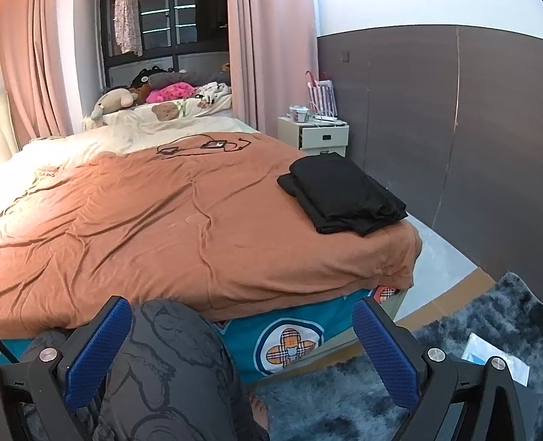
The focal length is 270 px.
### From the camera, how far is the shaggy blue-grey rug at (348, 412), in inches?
20.0 inches

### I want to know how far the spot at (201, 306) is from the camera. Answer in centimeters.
40.7 centimeters

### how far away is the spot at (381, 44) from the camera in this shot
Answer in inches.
56.5 inches

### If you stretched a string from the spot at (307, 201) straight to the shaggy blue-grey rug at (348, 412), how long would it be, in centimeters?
50.9 centimeters

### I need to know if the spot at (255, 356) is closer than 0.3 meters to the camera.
no

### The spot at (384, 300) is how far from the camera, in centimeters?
58.8 centimeters

